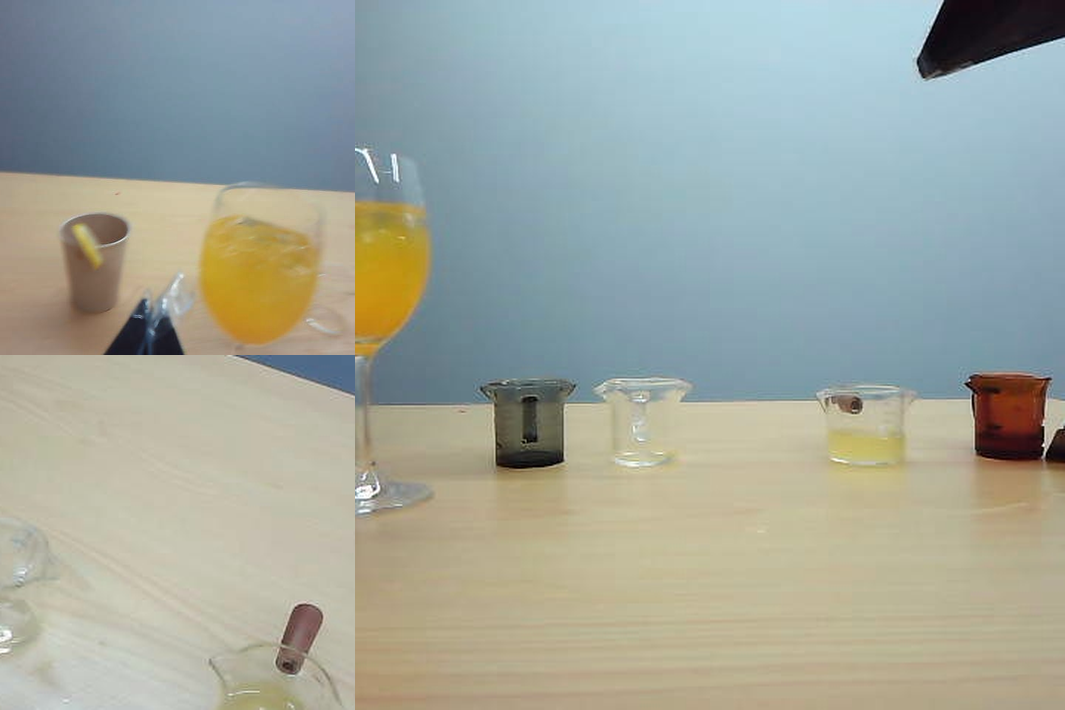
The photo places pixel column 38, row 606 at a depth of 16.8 inches.
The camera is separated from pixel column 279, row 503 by 21.6 inches.
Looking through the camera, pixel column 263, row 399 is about 26.3 inches away.
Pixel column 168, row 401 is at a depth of 25.2 inches.
